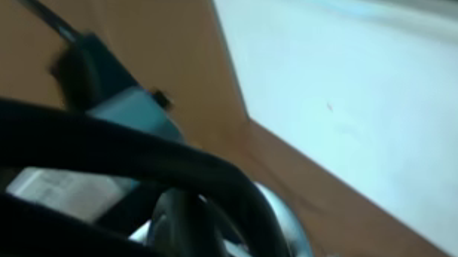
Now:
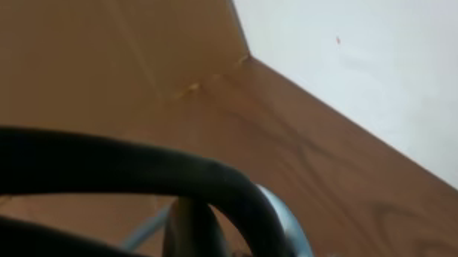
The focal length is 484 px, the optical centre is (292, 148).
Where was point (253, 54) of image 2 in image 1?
[251, 116]
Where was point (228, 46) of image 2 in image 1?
[228, 109]
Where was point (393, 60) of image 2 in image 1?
[378, 127]
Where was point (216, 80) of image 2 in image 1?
[216, 140]
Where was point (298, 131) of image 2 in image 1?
[291, 188]
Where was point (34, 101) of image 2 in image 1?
hidden
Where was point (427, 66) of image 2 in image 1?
[407, 133]
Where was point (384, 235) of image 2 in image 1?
out of view
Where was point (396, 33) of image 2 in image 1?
[380, 104]
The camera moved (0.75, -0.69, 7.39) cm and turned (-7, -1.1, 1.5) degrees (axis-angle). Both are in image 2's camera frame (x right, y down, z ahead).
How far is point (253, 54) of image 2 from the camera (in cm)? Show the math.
In image 1: (251, 116)
Lens distortion: small
Corrected for the turn = (251, 116) rotated by (7, 1.1, -1.5) degrees = (258, 57)
Disparity in x = 258 − 253 = 5 px, too small to triangulate
Depth by eye ≈ 106.9 cm
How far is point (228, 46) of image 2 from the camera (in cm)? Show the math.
In image 1: (228, 109)
Lens distortion: small
Corrected for the turn = (228, 109) rotated by (7, 1.1, -1.5) degrees = (235, 50)
Disparity in x = 235 − 228 = 7 px, too small to triangulate
Depth by eye ≈ 104.1 cm
